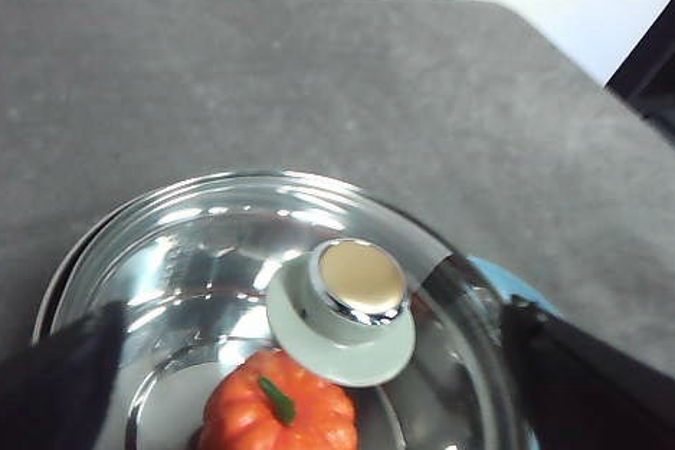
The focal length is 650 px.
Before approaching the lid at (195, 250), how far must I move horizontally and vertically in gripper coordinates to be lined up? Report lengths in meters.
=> The gripper should go 0.070 meters left and 0.095 meters down.
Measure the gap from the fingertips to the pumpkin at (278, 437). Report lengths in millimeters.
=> 208 millimeters, roughly.
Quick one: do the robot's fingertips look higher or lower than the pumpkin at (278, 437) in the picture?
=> In the picture, the robot's fingertips appear higher than the pumpkin at (278, 437).
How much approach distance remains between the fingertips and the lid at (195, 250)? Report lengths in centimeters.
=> It's 22.7 centimeters.
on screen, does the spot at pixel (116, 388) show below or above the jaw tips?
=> The spot at pixel (116, 388) appears below the jaw tips in the camera image.
